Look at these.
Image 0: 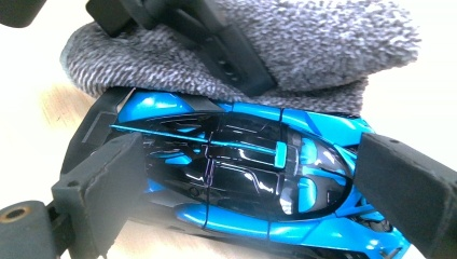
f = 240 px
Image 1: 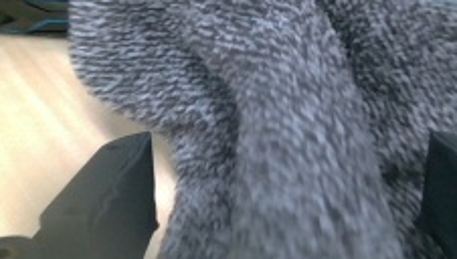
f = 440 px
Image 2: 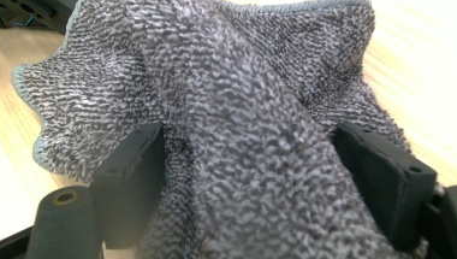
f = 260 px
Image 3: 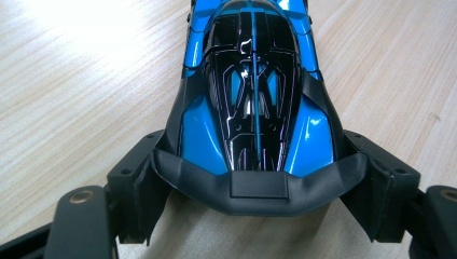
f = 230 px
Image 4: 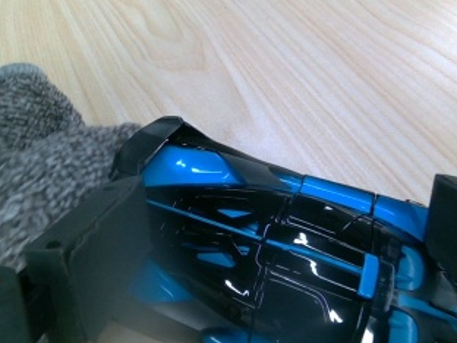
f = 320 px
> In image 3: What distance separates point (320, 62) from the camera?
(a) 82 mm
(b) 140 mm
b
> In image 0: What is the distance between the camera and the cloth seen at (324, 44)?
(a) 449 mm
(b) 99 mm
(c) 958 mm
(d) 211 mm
b
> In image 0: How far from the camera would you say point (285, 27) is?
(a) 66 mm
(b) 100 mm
b
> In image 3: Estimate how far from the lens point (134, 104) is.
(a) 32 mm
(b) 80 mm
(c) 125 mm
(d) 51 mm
c
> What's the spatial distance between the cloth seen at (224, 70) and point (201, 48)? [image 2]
11 mm
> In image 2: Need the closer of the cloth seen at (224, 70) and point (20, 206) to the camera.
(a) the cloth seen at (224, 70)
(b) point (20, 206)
a
